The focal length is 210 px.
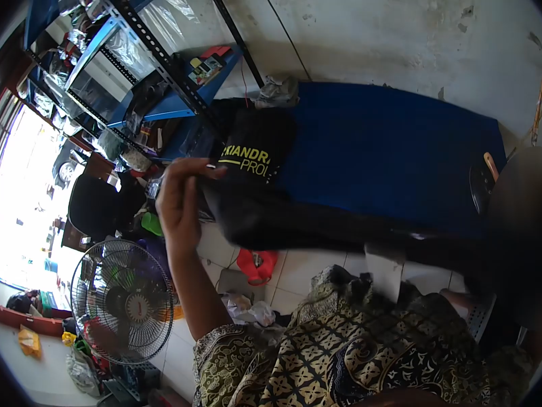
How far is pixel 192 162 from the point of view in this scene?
19.5 cm

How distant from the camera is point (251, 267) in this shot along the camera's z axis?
142.9 cm

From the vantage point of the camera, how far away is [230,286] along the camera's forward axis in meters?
1.352

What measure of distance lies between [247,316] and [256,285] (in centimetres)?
25.0

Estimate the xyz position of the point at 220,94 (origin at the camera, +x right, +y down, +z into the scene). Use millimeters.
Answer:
(-292, -617, 1053)

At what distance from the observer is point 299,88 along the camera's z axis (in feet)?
2.858

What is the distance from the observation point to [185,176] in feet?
0.658

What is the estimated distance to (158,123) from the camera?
120.0 centimetres

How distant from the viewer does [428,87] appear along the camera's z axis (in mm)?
555

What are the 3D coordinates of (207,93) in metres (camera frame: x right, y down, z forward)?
(-0.236, -0.402, 0.665)

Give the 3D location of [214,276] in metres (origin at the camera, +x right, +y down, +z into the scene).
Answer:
(-0.445, 0.574, 1.523)

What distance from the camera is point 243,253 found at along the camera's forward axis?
4.710 ft

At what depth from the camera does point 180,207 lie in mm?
216
